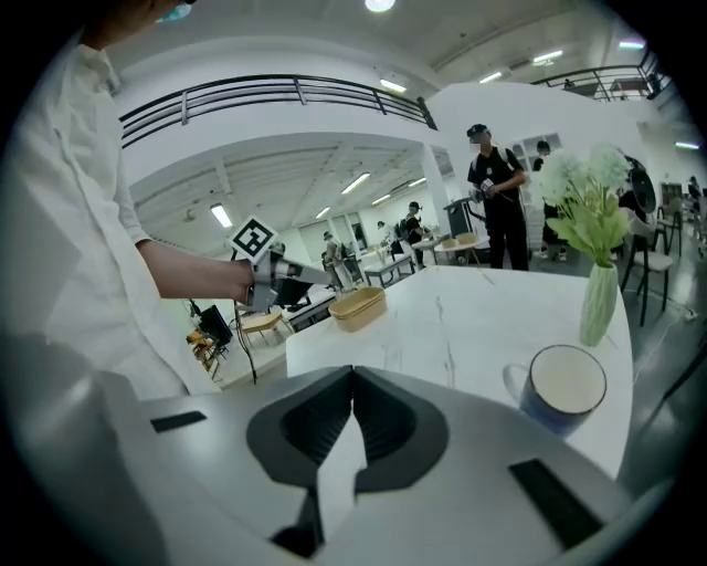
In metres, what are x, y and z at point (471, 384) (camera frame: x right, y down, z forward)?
(0.168, 0.147, 0.193)

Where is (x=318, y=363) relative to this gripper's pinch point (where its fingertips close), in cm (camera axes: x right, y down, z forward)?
(-8.1, 13.5, 25.9)

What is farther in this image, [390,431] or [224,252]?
[224,252]

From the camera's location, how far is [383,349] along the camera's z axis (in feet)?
1.116

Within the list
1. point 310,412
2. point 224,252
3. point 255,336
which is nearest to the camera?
point 310,412

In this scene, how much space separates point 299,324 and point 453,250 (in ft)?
5.766

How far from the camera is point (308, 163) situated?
266.5 cm

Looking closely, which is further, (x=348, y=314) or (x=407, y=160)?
(x=407, y=160)

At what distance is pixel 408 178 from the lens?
4.589 m

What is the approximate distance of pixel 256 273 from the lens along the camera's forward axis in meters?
0.251

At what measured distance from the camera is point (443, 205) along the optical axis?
2.930 m

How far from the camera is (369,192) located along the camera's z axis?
4.779 meters

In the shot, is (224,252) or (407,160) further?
(224,252)

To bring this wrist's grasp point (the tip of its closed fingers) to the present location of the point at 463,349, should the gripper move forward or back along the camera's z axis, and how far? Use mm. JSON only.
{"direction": "forward", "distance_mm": 151}

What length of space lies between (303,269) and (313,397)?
0.252m

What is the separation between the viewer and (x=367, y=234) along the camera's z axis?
197.61 inches

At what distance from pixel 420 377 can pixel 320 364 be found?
0.728 feet

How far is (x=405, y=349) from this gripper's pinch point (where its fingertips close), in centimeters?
25.1

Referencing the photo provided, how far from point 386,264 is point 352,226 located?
3.208m

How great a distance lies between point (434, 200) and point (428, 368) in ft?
12.020

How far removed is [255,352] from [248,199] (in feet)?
10.009

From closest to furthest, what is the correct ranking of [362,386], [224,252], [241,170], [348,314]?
[362,386]
[348,314]
[241,170]
[224,252]

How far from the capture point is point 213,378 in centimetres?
211.4

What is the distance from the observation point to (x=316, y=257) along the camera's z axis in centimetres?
521.3

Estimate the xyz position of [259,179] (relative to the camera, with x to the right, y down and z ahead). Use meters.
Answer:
(-1.738, -1.865, 2.461)

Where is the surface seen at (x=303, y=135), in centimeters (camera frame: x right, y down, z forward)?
(-63.1, -177.3, 155.8)

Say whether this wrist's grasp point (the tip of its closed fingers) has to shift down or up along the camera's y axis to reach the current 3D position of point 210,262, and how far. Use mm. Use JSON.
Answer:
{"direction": "up", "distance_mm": 90}
